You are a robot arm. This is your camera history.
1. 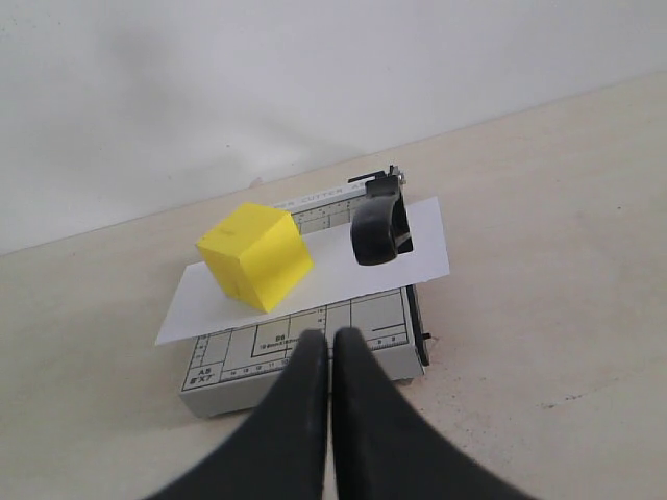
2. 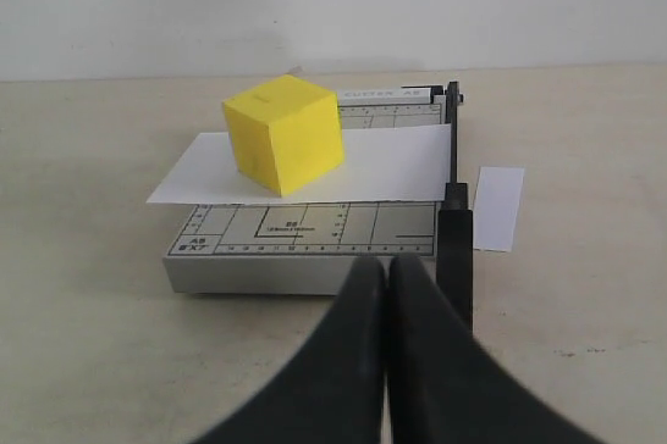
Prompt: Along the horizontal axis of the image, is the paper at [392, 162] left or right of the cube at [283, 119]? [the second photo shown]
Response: Right.

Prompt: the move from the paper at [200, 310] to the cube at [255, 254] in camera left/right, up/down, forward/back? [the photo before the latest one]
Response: Right 56 millimeters, up 51 millimeters, back 53 millimeters.

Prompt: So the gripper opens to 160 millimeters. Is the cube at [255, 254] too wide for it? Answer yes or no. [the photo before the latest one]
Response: No.

